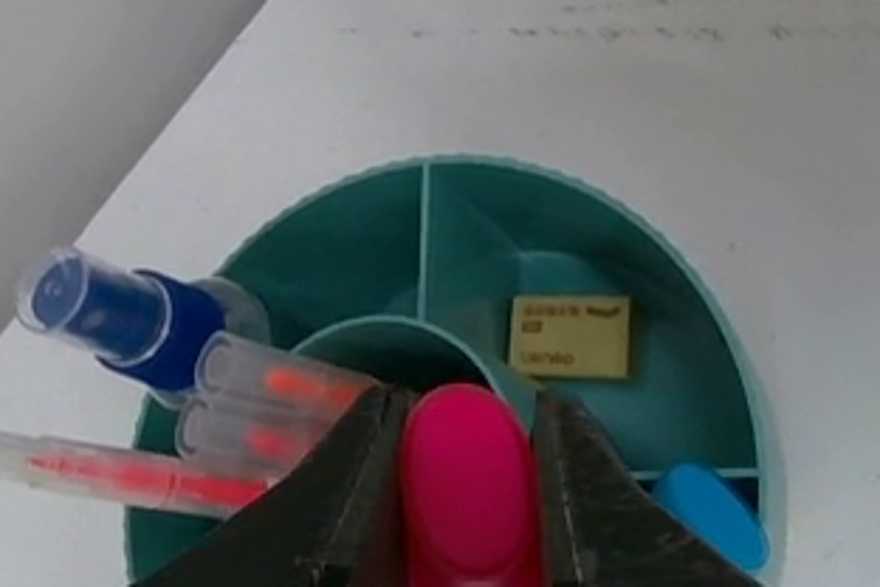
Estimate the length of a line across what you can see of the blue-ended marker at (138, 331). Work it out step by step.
Actual span ≈ 2.1 cm
Edge pixels: (130, 375), (150, 273)
Span in pixels = √((150 - 130)² + (375 - 273)²) = 104 px
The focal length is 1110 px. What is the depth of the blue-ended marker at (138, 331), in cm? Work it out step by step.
Depth = focal length · actual span / span in pixels = 1110 · 2.1 / 104 = 22.4 cm
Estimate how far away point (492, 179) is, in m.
0.259
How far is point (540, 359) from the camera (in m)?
0.293
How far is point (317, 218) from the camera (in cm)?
27.0
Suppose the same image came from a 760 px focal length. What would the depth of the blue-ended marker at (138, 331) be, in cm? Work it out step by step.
Depth = focal length · actual span / span in pixels = 760 · 2.1 / 104 = 15.3 cm
